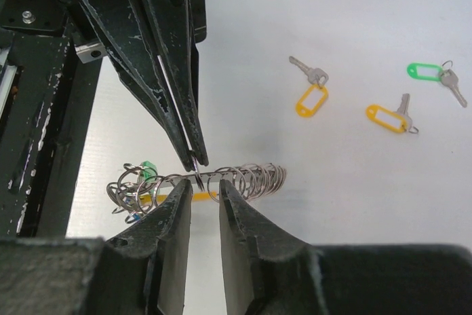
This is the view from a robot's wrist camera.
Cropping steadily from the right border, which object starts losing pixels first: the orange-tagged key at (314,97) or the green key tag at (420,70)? The green key tag
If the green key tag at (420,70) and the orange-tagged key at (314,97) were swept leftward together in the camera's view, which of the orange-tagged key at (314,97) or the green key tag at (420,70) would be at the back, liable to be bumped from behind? The green key tag
